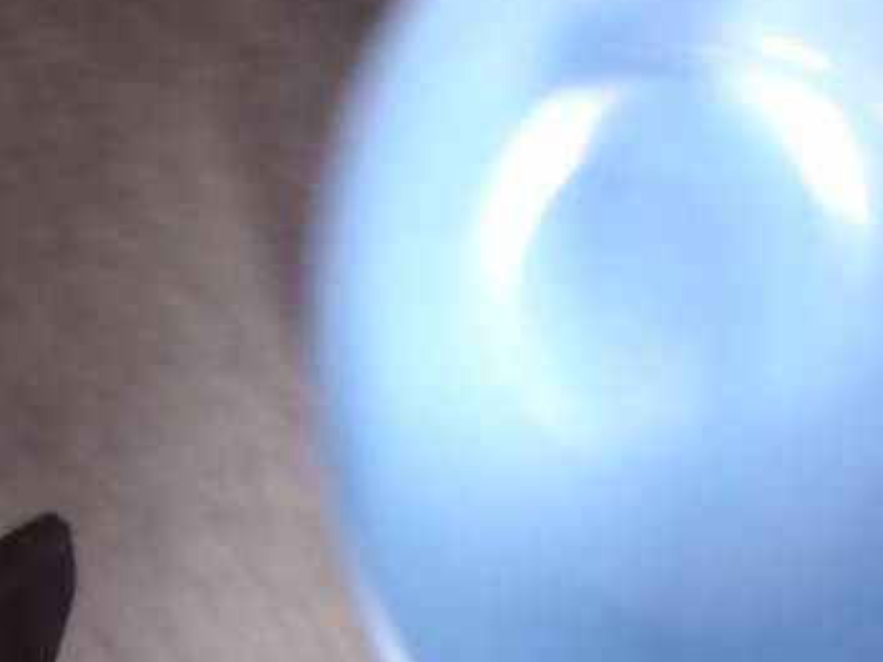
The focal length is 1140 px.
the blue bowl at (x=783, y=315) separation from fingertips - 8.9cm.
